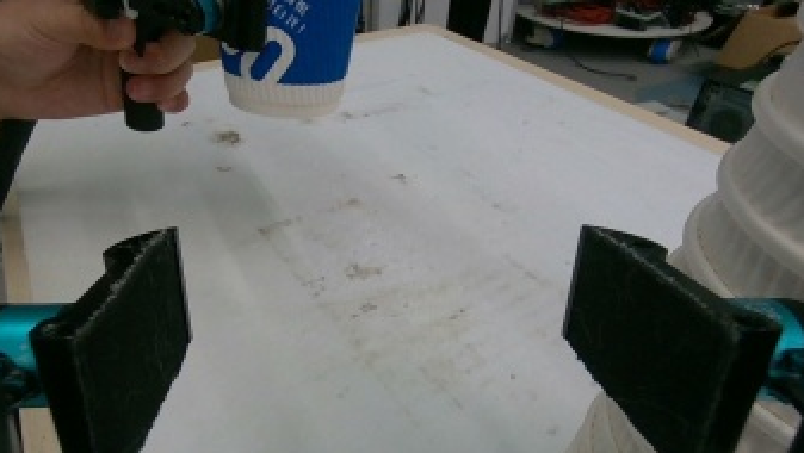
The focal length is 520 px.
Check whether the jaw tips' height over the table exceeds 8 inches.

nope

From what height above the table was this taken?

7.8 inches

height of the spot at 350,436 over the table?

0.0 inches

